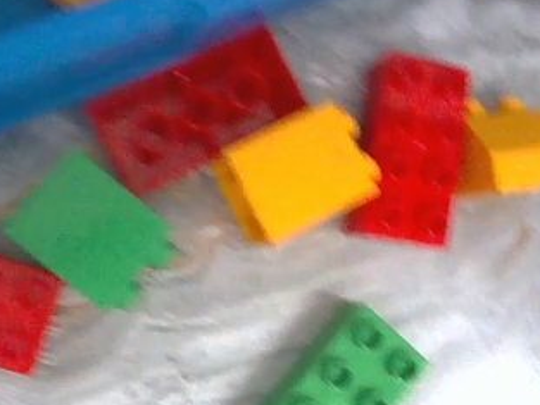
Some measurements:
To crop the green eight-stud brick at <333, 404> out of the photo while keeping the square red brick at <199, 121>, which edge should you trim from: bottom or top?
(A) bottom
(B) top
A
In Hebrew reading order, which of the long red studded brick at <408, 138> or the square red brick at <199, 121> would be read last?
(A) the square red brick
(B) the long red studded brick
A
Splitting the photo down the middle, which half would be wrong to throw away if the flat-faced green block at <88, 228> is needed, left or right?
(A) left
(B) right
A
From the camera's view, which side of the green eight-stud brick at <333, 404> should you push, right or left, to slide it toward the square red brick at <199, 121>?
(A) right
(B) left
A
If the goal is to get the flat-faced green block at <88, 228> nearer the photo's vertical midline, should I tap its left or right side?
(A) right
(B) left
B
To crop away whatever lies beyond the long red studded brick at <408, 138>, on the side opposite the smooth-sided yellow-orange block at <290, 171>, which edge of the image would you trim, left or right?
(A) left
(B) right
B
